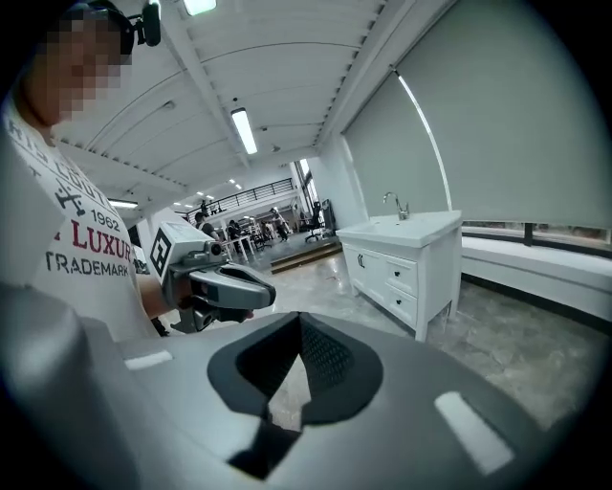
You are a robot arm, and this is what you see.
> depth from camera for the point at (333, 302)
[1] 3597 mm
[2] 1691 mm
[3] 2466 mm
[2]
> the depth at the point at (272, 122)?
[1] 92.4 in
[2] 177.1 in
[1]
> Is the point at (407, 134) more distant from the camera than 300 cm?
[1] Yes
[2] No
[2]
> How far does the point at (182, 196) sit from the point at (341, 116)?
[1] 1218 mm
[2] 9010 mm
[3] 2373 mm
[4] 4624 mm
[4]
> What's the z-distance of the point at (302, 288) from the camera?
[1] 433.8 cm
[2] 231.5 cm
[2]
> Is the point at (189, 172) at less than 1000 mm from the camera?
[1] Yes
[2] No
[2]
